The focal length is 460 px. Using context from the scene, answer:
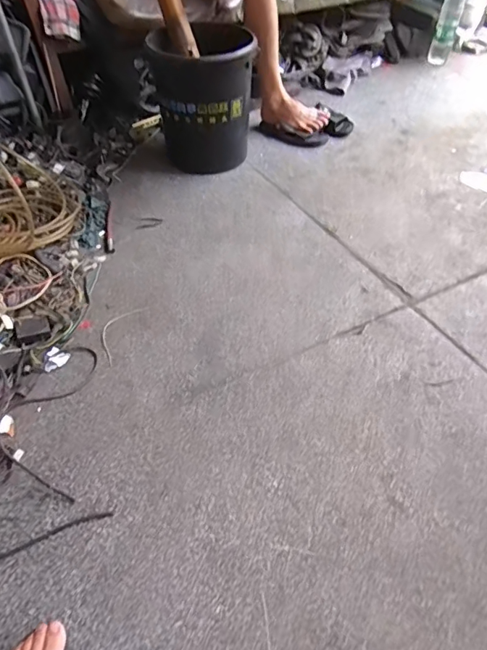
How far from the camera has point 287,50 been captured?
6.651 ft

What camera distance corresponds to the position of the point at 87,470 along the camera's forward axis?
81.6 centimetres

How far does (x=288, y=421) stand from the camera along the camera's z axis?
2.890 ft

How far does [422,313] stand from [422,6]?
77.90 inches

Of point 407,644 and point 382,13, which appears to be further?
point 382,13

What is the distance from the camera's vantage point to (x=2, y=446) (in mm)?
832

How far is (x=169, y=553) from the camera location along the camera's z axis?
2.378 ft

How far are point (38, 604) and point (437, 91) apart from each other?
231.8cm

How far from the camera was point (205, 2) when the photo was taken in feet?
5.469

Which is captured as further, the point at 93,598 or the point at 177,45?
the point at 177,45

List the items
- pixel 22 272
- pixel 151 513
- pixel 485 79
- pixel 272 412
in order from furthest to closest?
pixel 485 79 > pixel 22 272 > pixel 272 412 > pixel 151 513

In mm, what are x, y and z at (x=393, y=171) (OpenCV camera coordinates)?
(499, -509, 1522)

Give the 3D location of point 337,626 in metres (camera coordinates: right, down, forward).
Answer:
(0.135, 0.433, 0.660)

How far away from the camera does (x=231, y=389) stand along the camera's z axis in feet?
3.052

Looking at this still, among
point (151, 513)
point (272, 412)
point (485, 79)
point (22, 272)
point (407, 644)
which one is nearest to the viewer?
point (407, 644)

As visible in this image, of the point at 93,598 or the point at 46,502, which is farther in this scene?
the point at 46,502

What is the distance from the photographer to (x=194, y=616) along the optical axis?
0.667 metres

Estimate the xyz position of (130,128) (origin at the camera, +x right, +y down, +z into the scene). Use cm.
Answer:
(-41.1, -71.4, 166.3)

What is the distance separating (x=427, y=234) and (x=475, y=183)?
344 millimetres

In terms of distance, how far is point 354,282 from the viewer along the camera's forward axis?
3.781ft

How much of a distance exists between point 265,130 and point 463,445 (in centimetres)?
137.1

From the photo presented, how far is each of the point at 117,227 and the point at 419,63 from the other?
1.914 m

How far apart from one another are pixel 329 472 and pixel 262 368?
255 millimetres
